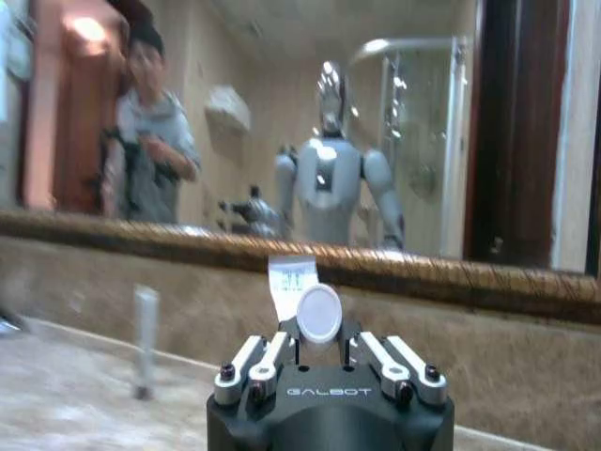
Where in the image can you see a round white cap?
(311,304)

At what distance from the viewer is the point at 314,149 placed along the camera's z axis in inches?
46.90

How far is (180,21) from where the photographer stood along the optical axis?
74.90 inches

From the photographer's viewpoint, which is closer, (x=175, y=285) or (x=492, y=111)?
(x=175, y=285)

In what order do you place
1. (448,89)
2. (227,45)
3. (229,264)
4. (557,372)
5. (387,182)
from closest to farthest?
(557,372) → (229,264) → (387,182) → (448,89) → (227,45)

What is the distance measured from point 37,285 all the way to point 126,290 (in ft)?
0.790

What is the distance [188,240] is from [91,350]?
22.9 cm

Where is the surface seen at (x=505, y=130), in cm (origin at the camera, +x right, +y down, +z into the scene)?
(75.8, -28.1, 112.9)

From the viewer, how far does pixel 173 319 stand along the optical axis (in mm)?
562

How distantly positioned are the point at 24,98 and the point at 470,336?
2065 millimetres

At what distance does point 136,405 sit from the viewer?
0.410 m

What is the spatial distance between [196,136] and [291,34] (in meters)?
0.901

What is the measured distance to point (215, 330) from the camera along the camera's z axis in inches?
21.09

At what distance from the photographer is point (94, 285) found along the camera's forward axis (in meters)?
0.618

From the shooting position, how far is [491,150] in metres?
1.187

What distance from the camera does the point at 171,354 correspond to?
55.7 cm

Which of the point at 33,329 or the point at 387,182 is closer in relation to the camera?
the point at 33,329

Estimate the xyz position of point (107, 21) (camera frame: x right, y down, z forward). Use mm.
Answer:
(-1169, -946, 1835)
